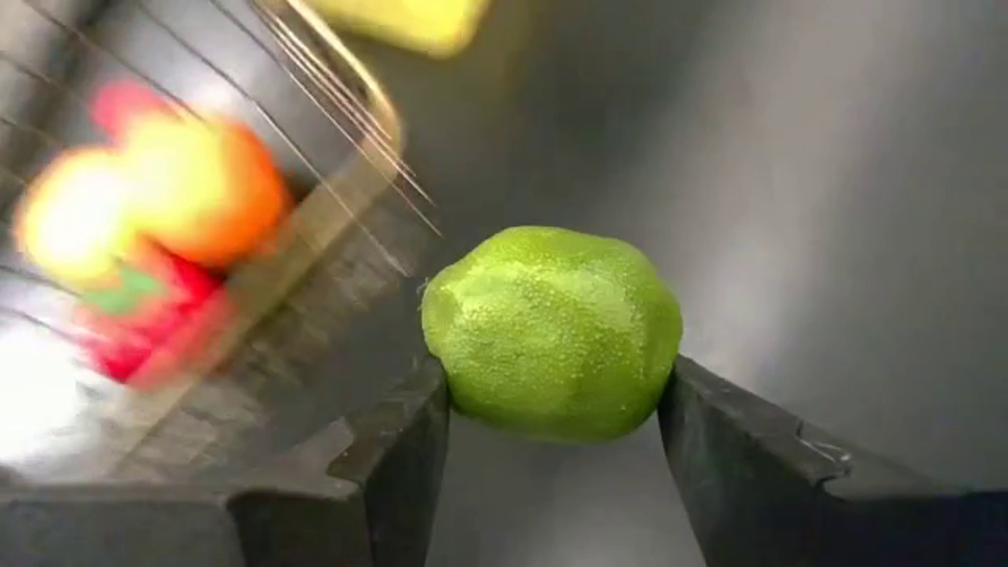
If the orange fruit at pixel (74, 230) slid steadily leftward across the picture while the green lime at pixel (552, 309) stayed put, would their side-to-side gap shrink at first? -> no
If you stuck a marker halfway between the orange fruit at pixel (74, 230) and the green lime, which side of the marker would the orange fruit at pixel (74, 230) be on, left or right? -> left
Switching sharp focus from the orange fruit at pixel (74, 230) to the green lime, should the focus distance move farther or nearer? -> nearer
